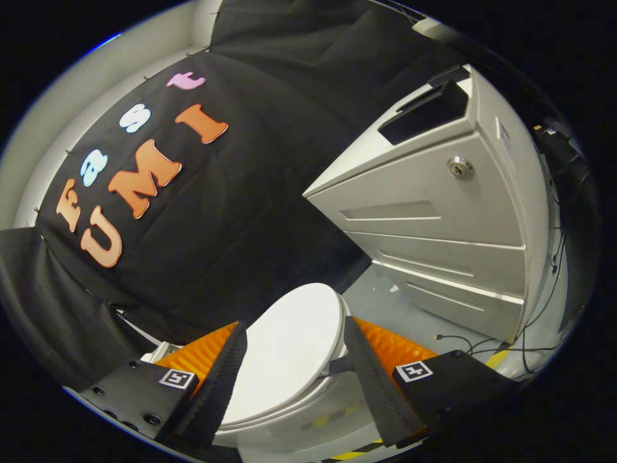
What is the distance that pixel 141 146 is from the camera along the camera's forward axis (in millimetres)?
563

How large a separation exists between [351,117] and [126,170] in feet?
3.065

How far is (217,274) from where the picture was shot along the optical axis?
70.7 cm

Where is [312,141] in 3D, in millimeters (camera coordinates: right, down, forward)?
(18, -381, 716)

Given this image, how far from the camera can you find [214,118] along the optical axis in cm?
63.7

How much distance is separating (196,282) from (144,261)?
0.776ft

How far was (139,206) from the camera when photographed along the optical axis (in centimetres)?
59.9

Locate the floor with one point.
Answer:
(403, 308)

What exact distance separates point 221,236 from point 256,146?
389 mm

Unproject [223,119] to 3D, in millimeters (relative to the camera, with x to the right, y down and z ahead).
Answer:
(-311, -494, 645)

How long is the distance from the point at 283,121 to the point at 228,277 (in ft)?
2.293

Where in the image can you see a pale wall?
(88, 83)

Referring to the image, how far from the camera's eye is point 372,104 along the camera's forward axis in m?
0.734

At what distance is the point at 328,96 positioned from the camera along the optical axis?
27.20 inches

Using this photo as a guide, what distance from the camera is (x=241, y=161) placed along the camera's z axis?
676 mm

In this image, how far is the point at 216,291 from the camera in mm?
715
